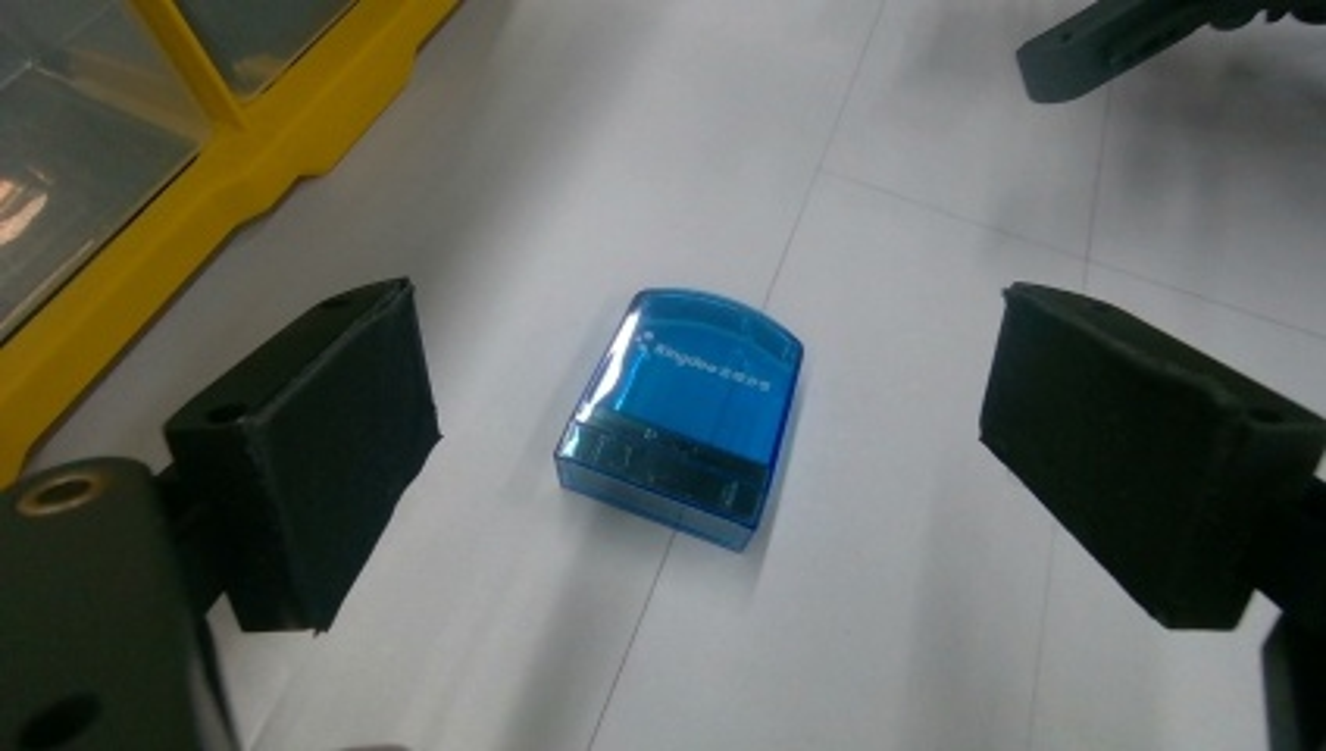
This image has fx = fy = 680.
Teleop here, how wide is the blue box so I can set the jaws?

50 mm.

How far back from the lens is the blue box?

164 mm.

